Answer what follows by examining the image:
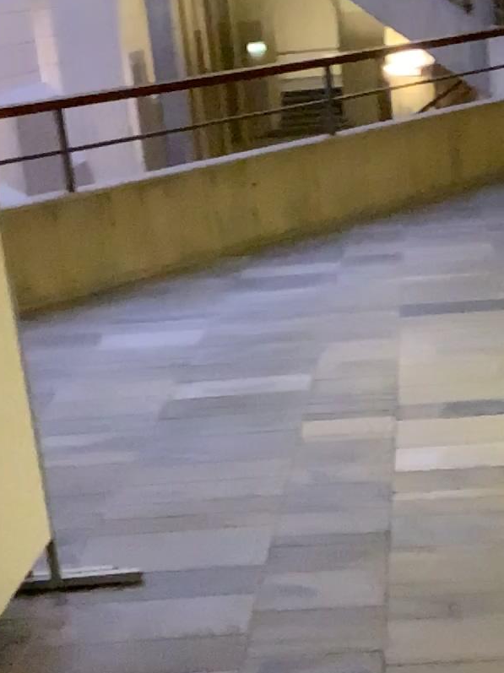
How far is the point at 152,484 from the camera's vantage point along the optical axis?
3.96 metres

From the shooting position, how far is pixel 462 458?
3867mm

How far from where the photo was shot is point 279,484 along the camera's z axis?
151 inches

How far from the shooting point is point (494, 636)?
285cm

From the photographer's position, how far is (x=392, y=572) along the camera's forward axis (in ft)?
10.5
